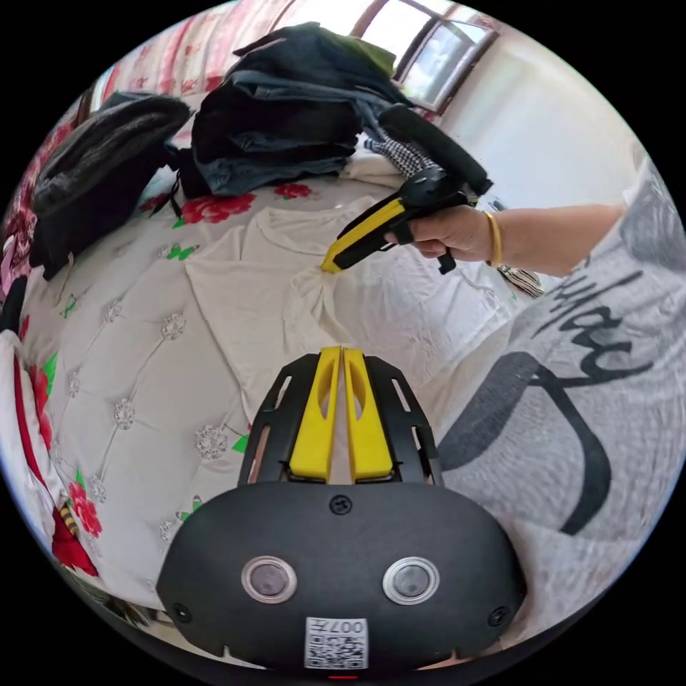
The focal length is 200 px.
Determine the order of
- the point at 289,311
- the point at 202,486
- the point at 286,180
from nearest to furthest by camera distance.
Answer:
the point at 202,486
the point at 289,311
the point at 286,180

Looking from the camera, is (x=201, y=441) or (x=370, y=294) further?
(x=370, y=294)

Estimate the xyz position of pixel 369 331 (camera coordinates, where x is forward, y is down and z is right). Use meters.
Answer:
(0.248, -0.024, 0.031)

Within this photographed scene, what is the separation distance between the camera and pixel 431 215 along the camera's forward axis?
14.9cm

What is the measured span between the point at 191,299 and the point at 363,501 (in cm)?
26.4

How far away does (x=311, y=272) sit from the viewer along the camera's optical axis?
0.848 feet

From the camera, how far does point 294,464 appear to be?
2.41 inches

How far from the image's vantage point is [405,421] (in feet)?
0.254

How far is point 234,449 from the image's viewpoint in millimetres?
159

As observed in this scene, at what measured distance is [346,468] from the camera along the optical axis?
18.1 cm

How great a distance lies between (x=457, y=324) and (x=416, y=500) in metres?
0.313

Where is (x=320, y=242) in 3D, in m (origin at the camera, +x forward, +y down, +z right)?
(0.284, -0.165, -0.038)

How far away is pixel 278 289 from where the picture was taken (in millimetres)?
235

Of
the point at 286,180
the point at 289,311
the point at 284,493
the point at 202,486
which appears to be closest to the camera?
the point at 284,493

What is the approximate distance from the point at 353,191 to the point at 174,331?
1.519 feet

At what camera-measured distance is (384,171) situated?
396 mm

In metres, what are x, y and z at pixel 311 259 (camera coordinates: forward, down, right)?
(0.267, -0.129, -0.047)

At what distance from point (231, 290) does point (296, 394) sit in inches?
7.67

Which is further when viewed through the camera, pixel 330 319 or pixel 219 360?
pixel 330 319

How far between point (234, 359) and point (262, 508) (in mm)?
177

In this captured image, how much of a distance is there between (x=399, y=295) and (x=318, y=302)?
122 mm

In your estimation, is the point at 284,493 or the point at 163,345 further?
the point at 163,345

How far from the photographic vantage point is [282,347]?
8.29 inches
